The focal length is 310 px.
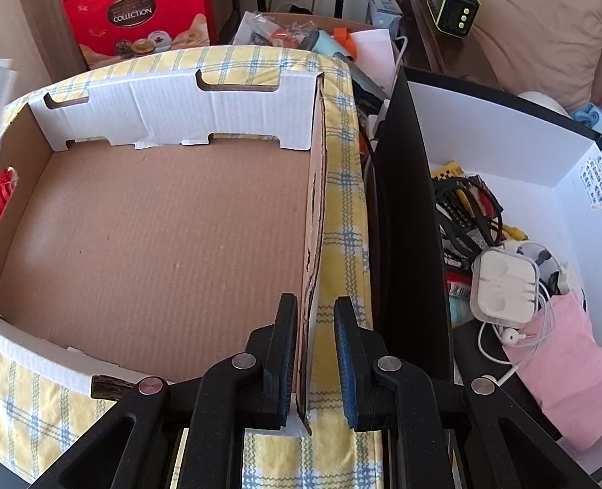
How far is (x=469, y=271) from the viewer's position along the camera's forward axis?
238mm

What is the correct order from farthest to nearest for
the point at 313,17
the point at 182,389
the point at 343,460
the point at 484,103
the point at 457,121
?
the point at 313,17 → the point at 457,121 → the point at 484,103 → the point at 343,460 → the point at 182,389

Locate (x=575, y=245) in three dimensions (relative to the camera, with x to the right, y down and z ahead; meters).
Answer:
(0.342, 0.009, 0.270)

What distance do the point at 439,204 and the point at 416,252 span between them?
0.370ft

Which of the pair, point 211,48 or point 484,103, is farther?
point 211,48

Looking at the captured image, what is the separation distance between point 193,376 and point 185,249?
74 mm

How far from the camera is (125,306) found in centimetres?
15.6

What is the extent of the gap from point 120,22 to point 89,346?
0.646 meters

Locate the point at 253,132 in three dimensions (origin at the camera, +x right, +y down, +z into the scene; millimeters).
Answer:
(-32, -75, 194)

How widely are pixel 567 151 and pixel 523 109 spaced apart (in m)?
0.107

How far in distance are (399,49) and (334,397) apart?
2.315 feet

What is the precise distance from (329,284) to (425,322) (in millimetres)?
57

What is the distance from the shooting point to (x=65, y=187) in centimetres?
19.2

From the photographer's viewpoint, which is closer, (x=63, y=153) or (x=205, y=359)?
(x=205, y=359)

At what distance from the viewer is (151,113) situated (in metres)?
0.181

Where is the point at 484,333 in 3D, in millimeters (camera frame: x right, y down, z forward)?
(145, 74, 206)

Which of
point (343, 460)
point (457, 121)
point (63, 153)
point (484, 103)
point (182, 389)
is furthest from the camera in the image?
point (457, 121)

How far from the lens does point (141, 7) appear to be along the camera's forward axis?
0.414m

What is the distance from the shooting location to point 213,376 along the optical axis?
0.242 ft

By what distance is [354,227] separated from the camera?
0.189 meters

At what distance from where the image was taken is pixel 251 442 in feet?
0.429

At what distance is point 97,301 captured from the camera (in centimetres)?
15.6
